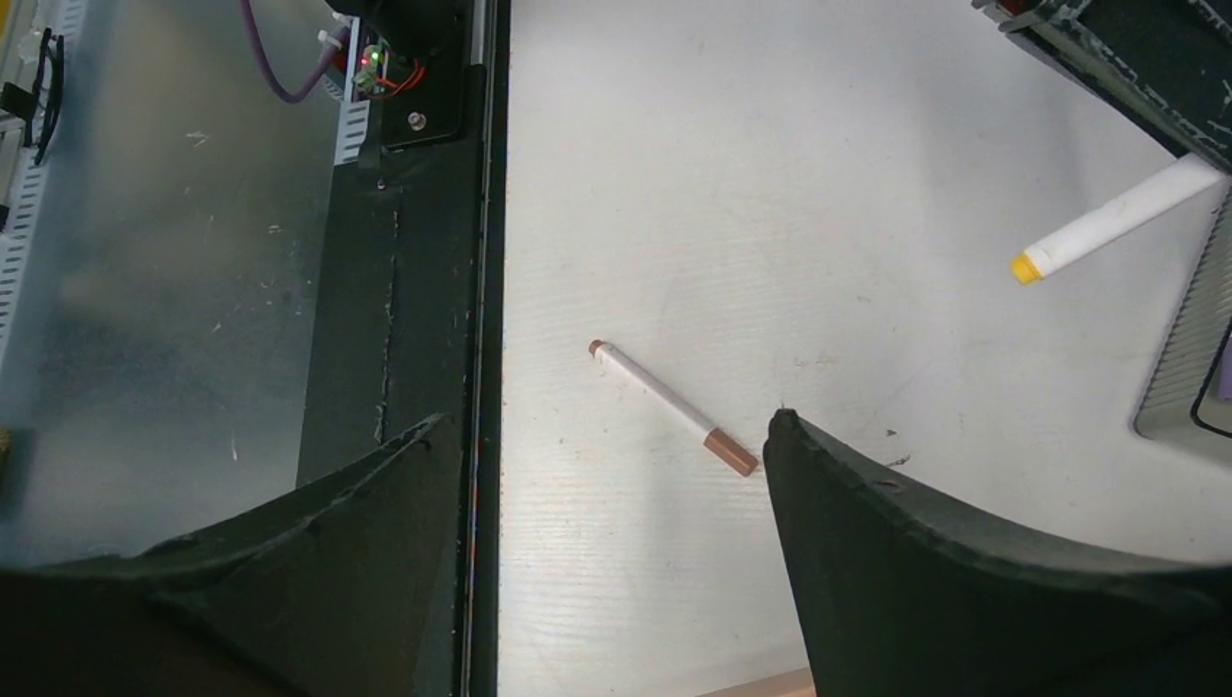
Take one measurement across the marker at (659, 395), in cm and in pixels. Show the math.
Physical span ≈ 12.4 cm
Opposite edges: (592, 342), (752, 469)
Span in pixels = √((752 - 592)² + (469 - 342)²) = 204 px
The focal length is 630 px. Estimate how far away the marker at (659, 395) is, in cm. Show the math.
Depth = focal length · physical span / span in pixels = 630 · 12.4 / 204 = 38.3 cm
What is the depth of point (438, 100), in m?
0.476
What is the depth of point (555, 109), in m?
0.452
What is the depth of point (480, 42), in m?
0.487
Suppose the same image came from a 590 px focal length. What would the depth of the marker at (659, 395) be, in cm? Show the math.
Depth = focal length · physical span / span in pixels = 590 · 12.4 / 204 = 35.9 cm
